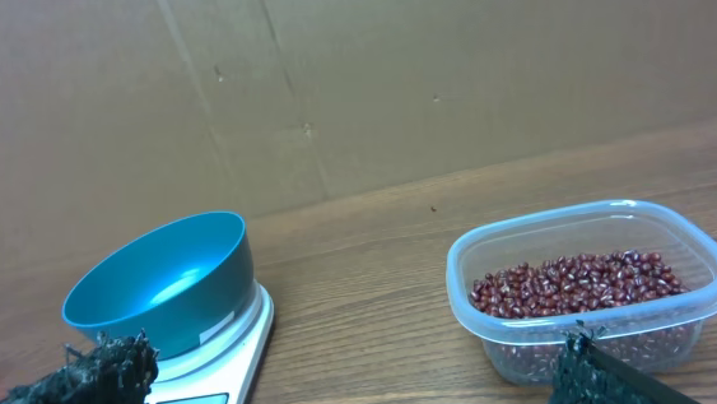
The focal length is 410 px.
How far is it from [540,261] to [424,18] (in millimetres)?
354

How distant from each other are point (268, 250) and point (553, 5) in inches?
18.86

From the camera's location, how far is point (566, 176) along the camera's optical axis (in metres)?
0.509

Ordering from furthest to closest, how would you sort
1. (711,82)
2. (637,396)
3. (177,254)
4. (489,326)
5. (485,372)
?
1. (711,82)
2. (177,254)
3. (485,372)
4. (489,326)
5. (637,396)

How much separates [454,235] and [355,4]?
1.049 feet

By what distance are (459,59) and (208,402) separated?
1.588 feet

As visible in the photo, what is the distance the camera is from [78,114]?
25.40 inches

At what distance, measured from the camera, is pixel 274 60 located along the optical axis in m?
0.577

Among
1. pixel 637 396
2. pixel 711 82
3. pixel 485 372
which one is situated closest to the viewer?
pixel 637 396

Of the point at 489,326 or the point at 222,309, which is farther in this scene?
the point at 222,309

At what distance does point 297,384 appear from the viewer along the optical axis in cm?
33.7

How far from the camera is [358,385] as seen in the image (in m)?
0.319

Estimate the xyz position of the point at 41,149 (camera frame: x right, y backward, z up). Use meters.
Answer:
(-0.526, -0.679, 0.086)

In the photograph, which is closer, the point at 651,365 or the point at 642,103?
the point at 651,365

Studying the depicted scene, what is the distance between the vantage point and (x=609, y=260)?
0.995 ft

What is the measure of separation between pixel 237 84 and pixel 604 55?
49.4 cm

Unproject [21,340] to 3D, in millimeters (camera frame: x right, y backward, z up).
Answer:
(-445, -537, -183)

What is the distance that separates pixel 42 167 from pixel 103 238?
15.3 cm

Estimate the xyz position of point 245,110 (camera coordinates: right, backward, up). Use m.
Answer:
(-0.168, -0.613, 0.135)

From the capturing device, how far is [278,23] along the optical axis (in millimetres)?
556

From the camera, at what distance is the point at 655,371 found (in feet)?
0.815

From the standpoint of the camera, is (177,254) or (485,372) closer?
(485,372)

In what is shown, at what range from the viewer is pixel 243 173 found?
65.7 centimetres
